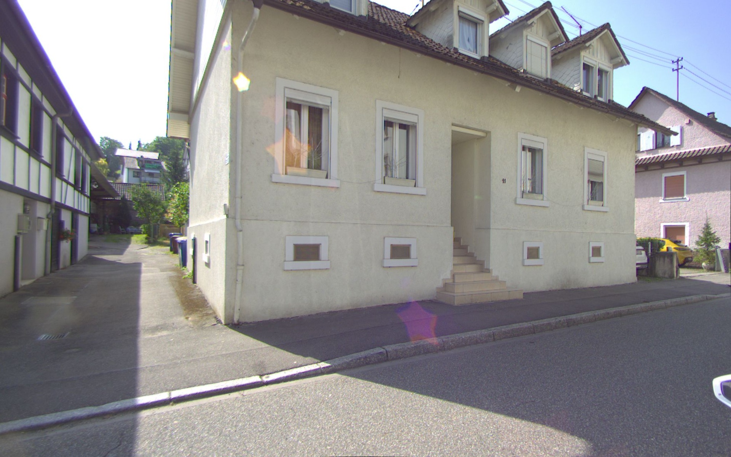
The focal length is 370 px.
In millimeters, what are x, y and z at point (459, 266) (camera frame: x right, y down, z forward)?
(2233, 828, 9142)

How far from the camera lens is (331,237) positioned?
7188mm

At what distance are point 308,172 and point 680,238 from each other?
22.4m

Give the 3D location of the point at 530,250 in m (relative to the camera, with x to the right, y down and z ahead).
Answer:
(4.39, 0.49, 10.15)

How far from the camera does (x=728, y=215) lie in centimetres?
1864

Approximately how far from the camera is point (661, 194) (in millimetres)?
21031

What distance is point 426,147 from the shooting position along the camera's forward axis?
8.40 m

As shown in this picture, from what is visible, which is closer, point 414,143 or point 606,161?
point 414,143

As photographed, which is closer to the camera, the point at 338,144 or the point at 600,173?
the point at 338,144

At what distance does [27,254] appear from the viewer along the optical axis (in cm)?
1001

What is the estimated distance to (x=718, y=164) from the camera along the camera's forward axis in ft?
62.3

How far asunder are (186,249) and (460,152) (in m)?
9.10

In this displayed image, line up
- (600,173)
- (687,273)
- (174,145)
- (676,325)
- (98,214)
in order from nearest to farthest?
(676,325) < (600,173) < (687,273) < (98,214) < (174,145)

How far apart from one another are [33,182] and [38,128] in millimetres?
1516

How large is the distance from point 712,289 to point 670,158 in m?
12.2

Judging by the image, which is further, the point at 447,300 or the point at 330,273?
the point at 447,300

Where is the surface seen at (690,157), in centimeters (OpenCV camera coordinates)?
(1714, -377, 1996)

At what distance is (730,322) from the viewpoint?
6986mm

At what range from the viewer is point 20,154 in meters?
8.84

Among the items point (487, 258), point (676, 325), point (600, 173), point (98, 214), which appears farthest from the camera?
point (98, 214)

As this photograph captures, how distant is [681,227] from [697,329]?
17.8 m

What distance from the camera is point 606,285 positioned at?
11272 millimetres

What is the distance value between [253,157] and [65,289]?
6.17 metres
